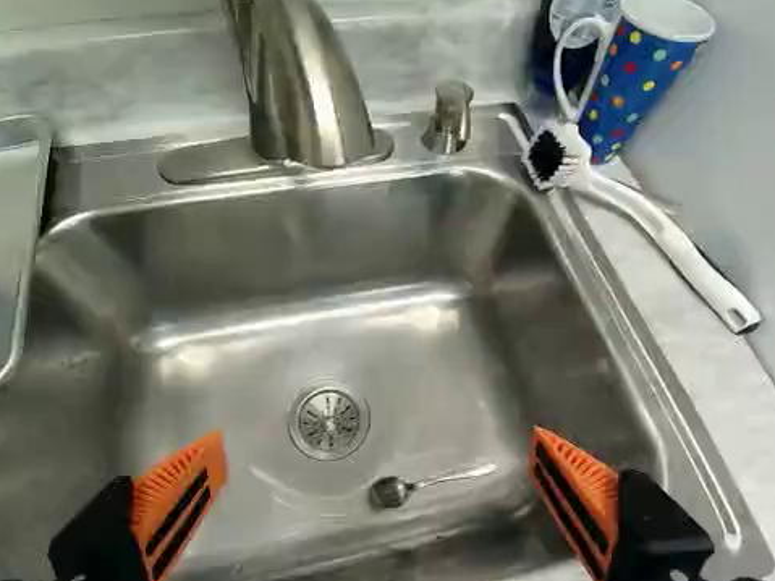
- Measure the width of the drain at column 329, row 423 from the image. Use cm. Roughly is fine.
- About 11 cm.
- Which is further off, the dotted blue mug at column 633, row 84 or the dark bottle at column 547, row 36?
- The dark bottle.
